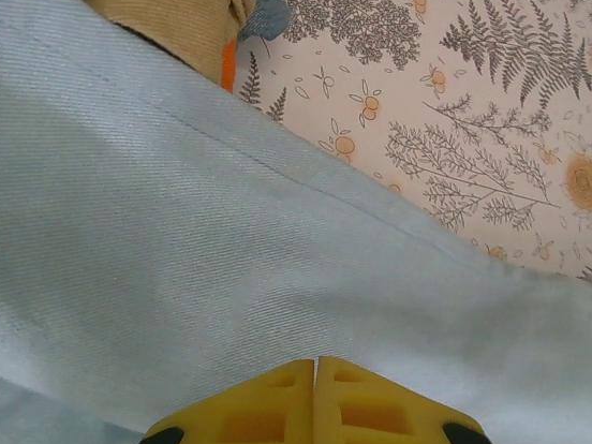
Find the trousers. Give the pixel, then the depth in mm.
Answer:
[174,248], 169 mm

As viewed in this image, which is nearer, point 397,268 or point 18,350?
point 18,350

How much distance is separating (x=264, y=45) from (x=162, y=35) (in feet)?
0.424

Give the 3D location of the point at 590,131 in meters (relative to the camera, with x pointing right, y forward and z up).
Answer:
(0.245, 0.339, 0.075)

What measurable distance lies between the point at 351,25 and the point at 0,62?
0.204 m

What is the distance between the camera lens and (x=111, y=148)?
0.158m

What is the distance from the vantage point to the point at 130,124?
15.8 centimetres

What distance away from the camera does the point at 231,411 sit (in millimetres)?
71

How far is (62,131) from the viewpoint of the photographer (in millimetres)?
152

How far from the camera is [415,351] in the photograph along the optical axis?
7.86 inches

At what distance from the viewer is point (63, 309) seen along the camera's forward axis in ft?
0.501

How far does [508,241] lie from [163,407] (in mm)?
246

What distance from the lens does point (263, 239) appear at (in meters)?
0.181

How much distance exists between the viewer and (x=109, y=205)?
0.160 m

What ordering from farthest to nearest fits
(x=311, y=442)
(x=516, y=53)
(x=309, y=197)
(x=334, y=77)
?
1. (x=516, y=53)
2. (x=334, y=77)
3. (x=309, y=197)
4. (x=311, y=442)

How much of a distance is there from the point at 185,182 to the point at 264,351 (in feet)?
0.255

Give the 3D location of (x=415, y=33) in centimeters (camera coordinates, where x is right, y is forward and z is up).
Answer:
(8.4, 29.1, 13.2)

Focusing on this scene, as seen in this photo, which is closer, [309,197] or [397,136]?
[309,197]
